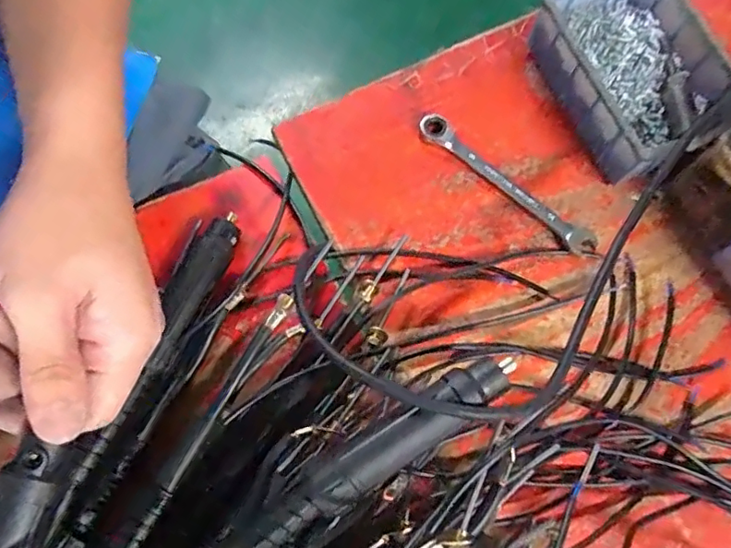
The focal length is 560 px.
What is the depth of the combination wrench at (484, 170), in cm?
40.6
